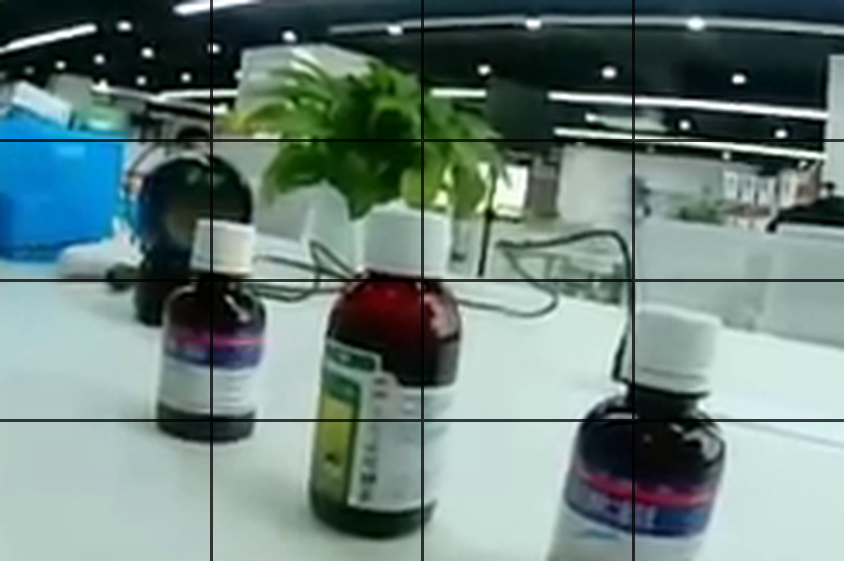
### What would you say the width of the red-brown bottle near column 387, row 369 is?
~46 millimetres

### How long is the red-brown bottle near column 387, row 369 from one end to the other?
~115 millimetres

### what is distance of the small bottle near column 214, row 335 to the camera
~312 millimetres

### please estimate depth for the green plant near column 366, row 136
~970 millimetres

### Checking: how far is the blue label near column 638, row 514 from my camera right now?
~186 millimetres

